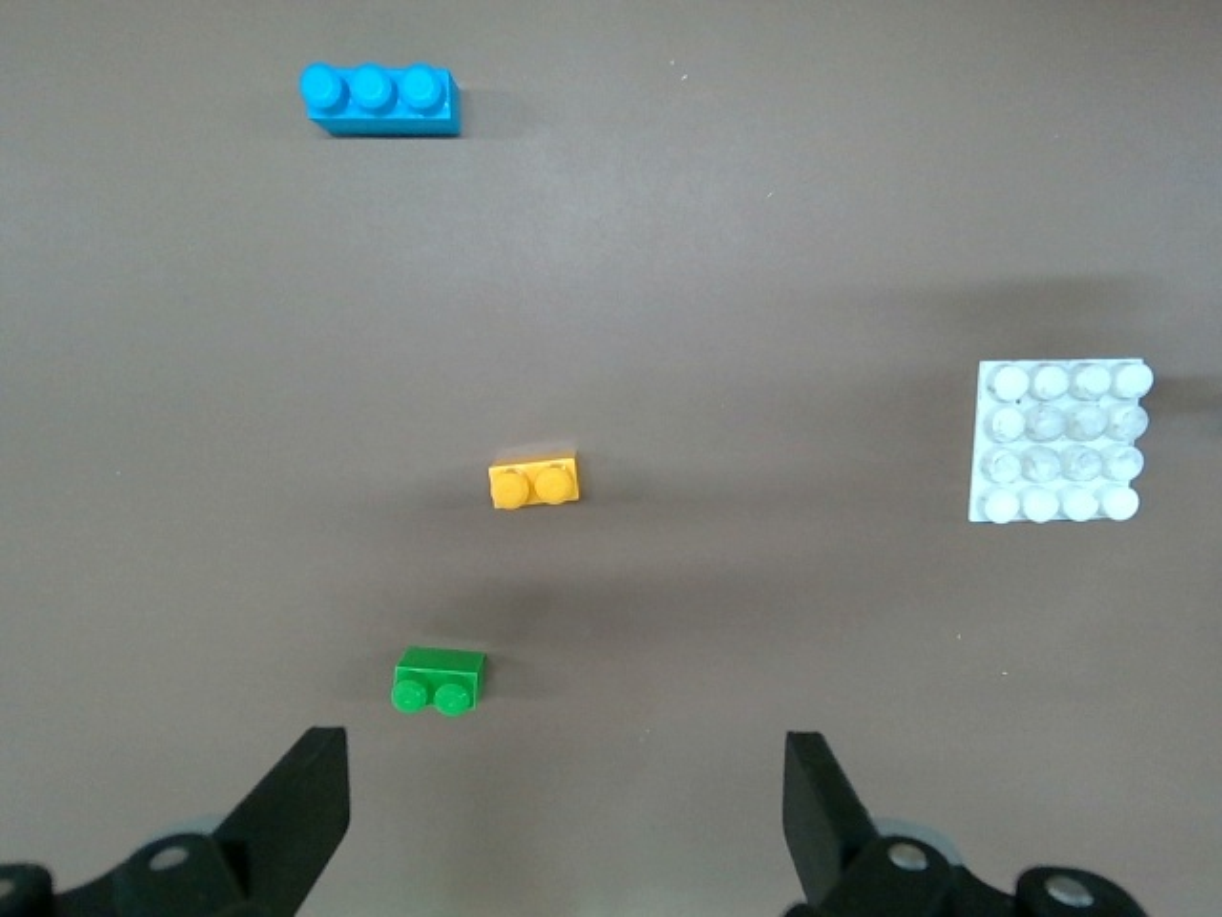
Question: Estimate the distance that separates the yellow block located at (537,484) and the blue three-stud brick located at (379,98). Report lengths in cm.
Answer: ~27.4 centimeters

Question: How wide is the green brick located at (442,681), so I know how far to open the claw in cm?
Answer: ~6.5 centimeters

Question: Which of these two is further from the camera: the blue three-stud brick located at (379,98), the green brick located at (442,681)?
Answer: the green brick

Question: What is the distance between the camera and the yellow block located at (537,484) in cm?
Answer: ~52.9 centimeters

